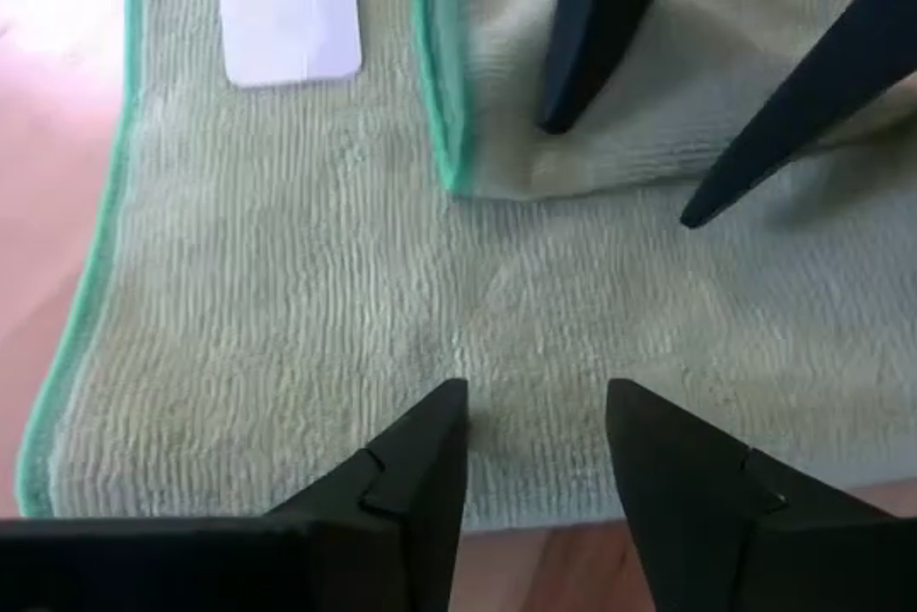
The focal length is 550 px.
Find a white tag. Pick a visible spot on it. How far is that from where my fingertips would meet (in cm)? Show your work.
Where the fingertips would meet: pixel (546, 406), depth ≈ 11.0 cm
White tag: pixel (292, 41), depth ≈ 15.3 cm
Forward = object depth - fingertip depth = 15.3 - 11.0 = 4.3 cm
Right of the fingertips ≈ -6.7 cm
Down from the fingertips ≈ -9.4 cm
Straight-line distance = sqrt(forward^2 + right^2 + down^2) = sqrt(4.3^2 + (-6.7)^2 + (-9.4)^2) = 12.3 cm
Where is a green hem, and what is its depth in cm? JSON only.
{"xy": [38, 444], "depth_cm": 12.0}
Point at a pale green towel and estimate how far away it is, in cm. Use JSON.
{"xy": [304, 287], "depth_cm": 13.4}
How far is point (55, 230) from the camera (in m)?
0.143
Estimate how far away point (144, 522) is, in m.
0.035
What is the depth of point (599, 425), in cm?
12.5
